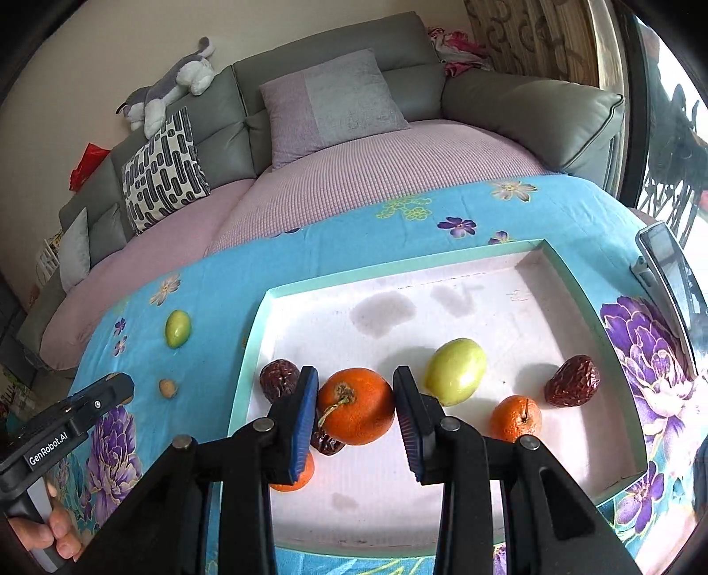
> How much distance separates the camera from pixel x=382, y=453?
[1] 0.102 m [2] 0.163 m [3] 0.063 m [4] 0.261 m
[2] 0.163 m
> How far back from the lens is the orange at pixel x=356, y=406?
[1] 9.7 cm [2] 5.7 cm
[1] 9.7 cm
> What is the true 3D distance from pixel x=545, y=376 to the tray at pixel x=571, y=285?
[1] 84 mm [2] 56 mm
[1] 84 mm
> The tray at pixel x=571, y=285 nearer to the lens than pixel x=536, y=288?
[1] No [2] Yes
[2] Yes
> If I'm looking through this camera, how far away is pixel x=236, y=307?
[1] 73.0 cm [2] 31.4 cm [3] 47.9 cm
[2] 31.4 cm
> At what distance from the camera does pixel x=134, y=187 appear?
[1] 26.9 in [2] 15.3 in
[1] 26.9 in
